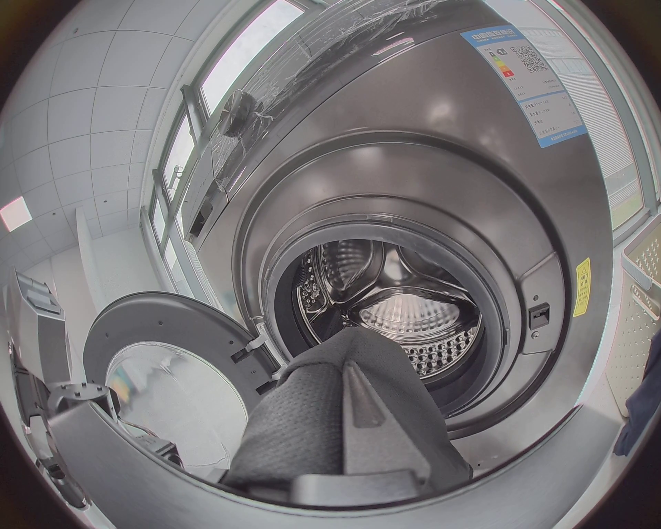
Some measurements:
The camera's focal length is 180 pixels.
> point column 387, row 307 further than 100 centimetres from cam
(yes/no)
No
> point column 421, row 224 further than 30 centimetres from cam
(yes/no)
No
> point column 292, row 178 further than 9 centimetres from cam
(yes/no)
Yes
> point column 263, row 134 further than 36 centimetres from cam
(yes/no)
No
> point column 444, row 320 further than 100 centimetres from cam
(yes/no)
No
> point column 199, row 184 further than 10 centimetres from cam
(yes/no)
Yes
